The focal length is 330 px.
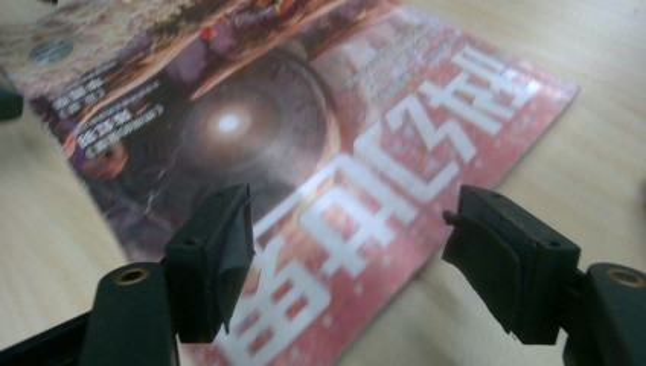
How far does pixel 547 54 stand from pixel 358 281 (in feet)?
0.49

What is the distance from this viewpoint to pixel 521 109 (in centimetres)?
14.4

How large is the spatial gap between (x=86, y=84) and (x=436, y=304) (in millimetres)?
197

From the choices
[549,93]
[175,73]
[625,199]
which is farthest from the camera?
[175,73]

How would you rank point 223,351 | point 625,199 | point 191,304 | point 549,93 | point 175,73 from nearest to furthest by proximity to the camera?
point 191,304
point 223,351
point 625,199
point 549,93
point 175,73

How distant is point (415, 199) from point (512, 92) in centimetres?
7.2

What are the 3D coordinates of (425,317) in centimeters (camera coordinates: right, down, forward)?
(3.5, 4.6, 11.3)

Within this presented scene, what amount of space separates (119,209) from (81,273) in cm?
2.7

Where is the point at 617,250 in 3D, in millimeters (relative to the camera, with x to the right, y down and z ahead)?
(107, 25, 119)

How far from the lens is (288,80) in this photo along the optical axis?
6.37 inches

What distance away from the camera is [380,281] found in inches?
4.45

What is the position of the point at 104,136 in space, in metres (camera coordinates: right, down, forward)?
(-0.102, -0.022, 0.154)

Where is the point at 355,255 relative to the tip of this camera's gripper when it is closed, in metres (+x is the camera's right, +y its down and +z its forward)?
(0.003, 0.019, 0.005)

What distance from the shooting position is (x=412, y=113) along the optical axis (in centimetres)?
14.6

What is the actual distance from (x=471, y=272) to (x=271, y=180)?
81 millimetres

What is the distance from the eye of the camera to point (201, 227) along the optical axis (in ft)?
0.23

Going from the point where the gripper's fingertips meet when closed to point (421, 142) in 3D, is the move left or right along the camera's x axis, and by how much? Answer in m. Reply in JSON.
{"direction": "right", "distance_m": 0.032}

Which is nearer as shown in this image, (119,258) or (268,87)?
(119,258)

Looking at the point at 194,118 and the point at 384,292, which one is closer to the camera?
the point at 384,292

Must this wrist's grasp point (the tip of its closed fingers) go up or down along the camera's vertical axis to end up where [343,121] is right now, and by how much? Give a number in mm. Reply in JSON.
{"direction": "up", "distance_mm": 34}

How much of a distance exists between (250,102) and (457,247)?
0.11 metres

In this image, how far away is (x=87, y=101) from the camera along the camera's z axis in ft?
0.54

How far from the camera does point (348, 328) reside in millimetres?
106

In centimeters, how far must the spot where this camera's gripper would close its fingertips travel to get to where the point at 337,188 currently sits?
1.9

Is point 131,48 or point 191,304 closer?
point 191,304

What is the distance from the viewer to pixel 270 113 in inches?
5.99

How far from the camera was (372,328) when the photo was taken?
0.11 meters
